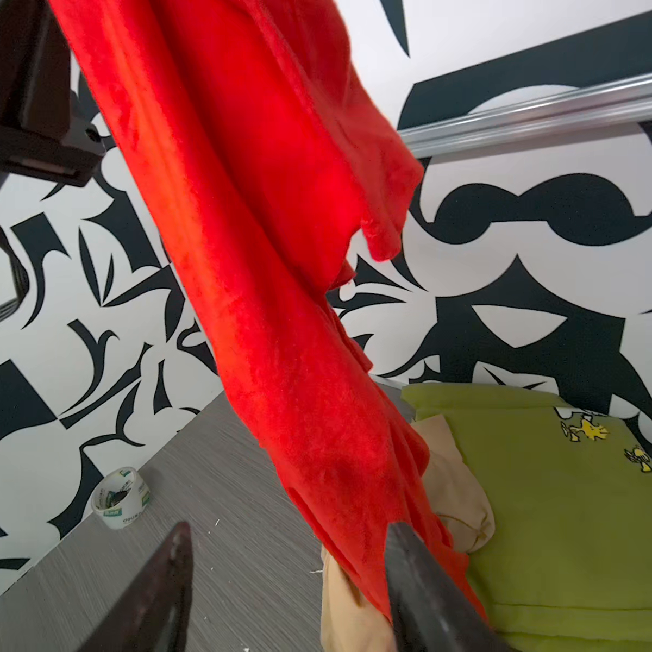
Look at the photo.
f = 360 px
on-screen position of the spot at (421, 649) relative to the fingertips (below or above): Below.
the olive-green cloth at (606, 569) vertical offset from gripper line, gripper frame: Down: 26.8 centimeters.
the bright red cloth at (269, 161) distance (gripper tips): 11.0 centimeters.
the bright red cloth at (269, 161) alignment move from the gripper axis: Left: 0.7 centimeters, up: 7.9 centimeters.
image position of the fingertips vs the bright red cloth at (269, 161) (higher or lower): Lower.
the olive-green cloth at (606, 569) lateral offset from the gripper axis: Right: 30.7 centimeters.
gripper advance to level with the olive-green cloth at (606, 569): 15.4 centimeters.
